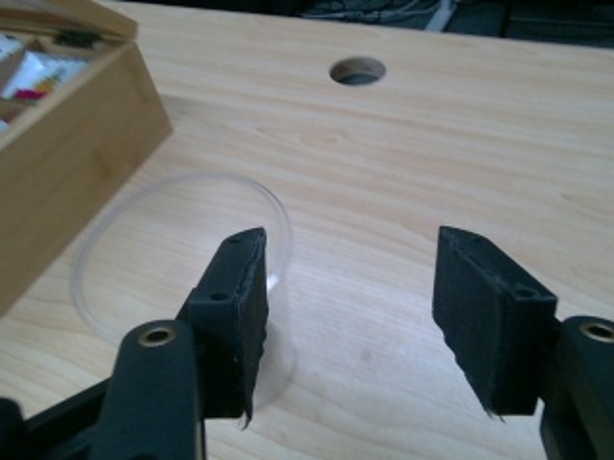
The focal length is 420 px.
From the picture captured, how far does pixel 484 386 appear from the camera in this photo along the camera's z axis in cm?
7.8

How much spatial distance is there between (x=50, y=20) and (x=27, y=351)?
222 mm

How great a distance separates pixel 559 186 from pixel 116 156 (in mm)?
292

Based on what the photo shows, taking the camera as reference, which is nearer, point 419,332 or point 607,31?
point 419,332

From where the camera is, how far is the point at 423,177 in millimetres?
275

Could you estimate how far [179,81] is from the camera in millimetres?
385

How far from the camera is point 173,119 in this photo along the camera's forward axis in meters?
0.35

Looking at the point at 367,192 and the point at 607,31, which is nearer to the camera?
the point at 367,192

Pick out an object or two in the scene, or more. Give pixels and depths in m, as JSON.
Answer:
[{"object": "cup", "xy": [169, 230], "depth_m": 0.268}]

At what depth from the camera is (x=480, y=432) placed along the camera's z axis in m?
0.17

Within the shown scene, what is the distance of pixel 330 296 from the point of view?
0.737ft

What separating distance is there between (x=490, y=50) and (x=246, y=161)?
245 millimetres

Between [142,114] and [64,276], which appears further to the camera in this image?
[142,114]

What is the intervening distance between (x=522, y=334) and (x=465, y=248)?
0.02 metres

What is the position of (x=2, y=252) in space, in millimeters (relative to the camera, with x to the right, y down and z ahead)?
(-165, 12, 229)

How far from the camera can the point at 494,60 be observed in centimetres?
35.7

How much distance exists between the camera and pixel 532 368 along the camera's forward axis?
0.07 m

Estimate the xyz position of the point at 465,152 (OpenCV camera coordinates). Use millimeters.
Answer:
(110, -54, 287)
